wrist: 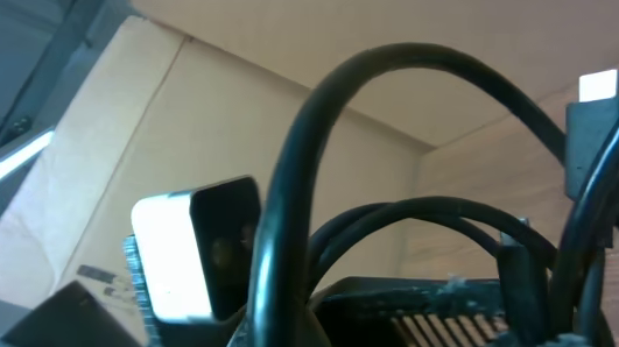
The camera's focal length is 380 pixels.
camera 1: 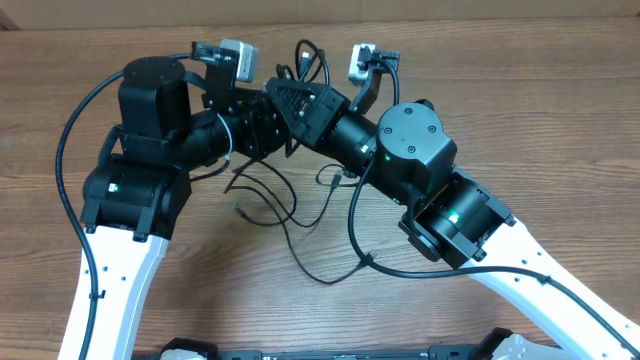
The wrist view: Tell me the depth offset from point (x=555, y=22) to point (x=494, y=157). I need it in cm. 19.2 centimetres
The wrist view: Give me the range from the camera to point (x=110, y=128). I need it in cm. 82.1 centimetres
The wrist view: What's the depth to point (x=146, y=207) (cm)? 11.8 centimetres
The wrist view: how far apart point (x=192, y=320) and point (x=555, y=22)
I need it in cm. 61.7 centimetres
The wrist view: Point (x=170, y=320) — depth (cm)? 12.3 centimetres
